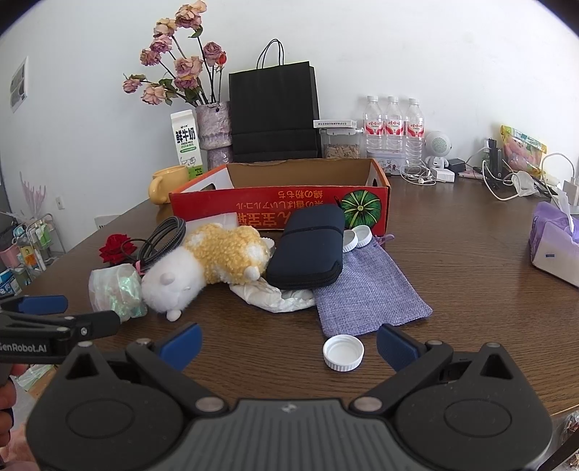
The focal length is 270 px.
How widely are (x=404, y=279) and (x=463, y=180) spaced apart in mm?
581

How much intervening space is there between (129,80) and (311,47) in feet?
1.93

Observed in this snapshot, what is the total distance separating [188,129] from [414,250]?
716mm

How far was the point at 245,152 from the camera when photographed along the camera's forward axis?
2.489 ft

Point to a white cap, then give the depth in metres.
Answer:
(343, 352), 0.191 metres

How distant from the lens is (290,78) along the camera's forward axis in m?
0.62

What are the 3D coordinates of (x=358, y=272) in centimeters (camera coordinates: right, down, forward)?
(7.1, 1.2, 27.3)

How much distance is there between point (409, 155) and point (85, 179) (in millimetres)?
1501

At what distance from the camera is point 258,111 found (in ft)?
2.26

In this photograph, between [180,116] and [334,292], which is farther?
[180,116]

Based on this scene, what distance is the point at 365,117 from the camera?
71.0cm

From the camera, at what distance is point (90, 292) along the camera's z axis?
0.709ft

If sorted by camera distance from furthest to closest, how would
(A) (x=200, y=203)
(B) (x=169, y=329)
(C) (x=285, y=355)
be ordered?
(A) (x=200, y=203)
(B) (x=169, y=329)
(C) (x=285, y=355)

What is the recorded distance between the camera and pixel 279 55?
0.61m

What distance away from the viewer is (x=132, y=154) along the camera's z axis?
95.6cm

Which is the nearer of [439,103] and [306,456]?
[306,456]

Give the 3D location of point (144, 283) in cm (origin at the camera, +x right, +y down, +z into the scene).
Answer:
(-14.2, 2.1, 23.5)

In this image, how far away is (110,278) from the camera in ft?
0.71
